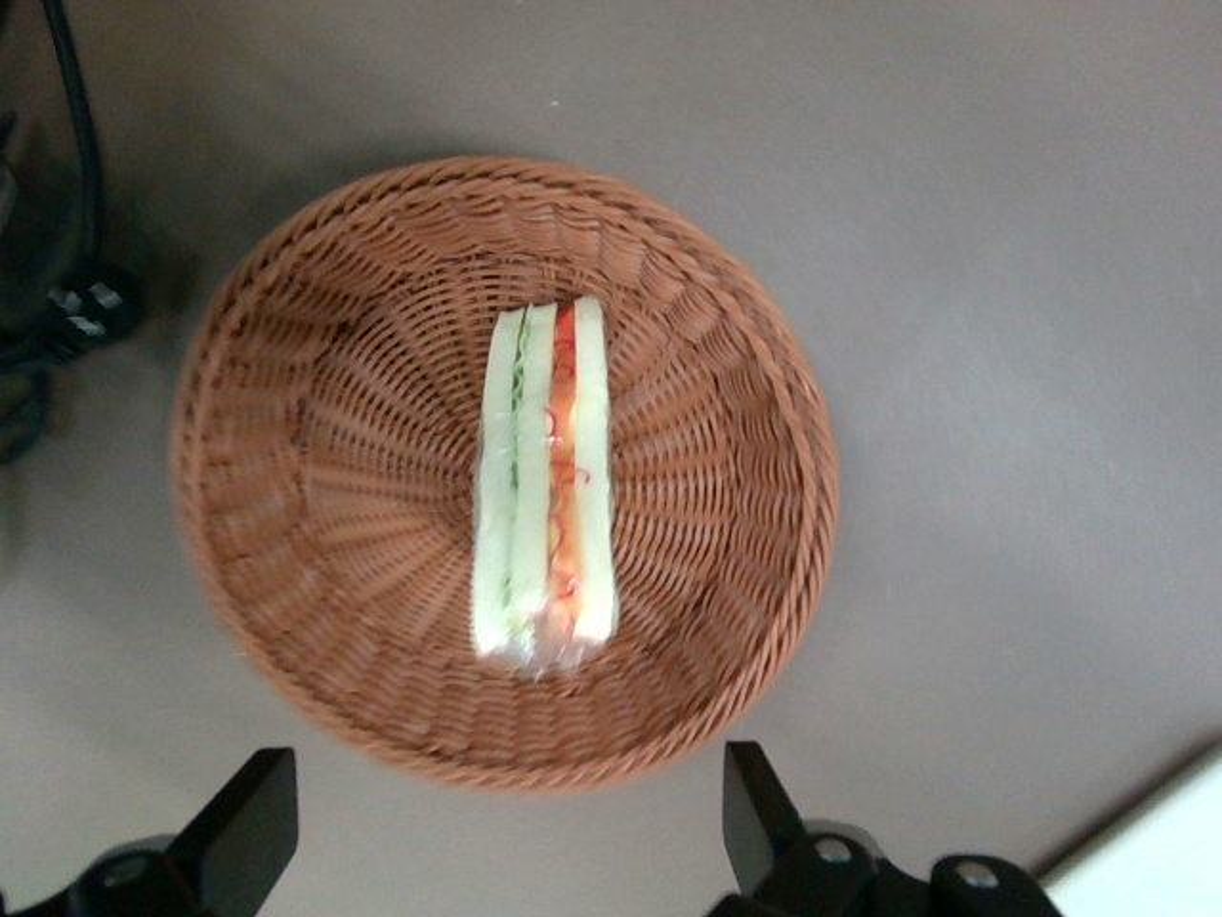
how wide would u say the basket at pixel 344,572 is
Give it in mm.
296 mm
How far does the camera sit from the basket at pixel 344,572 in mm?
365 mm
